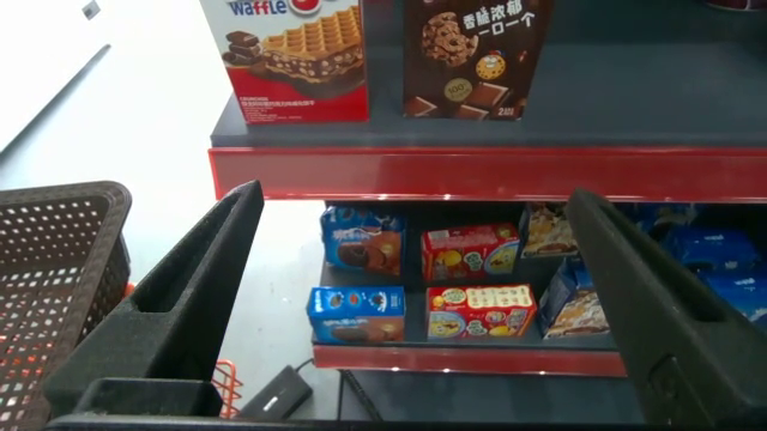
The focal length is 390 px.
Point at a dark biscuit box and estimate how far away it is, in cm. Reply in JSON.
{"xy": [472, 37], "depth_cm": 22.8}
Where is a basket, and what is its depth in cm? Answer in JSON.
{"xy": [65, 262], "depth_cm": 35.4}
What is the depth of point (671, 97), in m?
0.295
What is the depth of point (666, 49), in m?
0.342
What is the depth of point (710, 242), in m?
0.521
